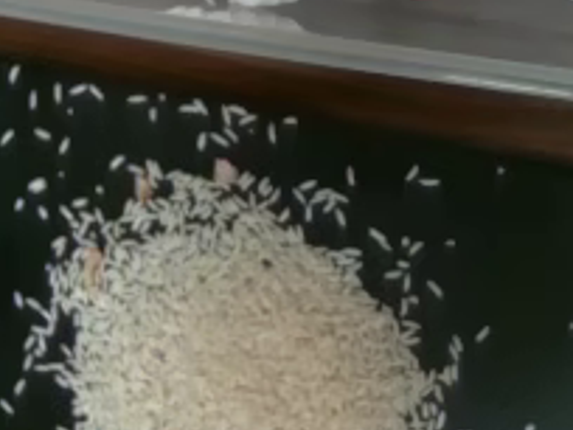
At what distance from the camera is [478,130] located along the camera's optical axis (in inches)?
11.76

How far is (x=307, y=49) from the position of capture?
0.22 m

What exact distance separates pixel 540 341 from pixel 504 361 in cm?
1.4

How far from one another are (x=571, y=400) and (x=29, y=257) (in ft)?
0.68

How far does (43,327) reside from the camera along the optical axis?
36.7 centimetres

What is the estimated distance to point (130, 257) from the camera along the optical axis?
348mm

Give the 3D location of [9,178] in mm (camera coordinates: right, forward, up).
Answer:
(-102, 360, 15)

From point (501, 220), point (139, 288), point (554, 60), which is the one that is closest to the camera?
point (554, 60)

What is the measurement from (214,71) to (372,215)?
0.246ft

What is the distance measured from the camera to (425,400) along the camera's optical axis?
1.051ft

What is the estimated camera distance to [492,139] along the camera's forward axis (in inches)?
11.72

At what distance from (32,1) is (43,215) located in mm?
98

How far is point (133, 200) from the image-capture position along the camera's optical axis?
343mm

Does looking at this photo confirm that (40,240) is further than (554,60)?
Yes

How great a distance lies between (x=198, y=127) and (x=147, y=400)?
105 mm

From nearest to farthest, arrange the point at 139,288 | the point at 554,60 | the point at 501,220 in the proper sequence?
the point at 554,60, the point at 501,220, the point at 139,288

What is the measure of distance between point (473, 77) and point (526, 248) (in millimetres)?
114

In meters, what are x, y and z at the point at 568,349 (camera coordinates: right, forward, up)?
(0.094, 0.301, -0.045)

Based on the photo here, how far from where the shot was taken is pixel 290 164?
1.051 ft

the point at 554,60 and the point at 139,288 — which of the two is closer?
the point at 554,60

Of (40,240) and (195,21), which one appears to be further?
(40,240)

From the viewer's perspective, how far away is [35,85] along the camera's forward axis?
0.35 m

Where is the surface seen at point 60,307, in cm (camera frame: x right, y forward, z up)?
(-8.3, 36.3, -3.4)
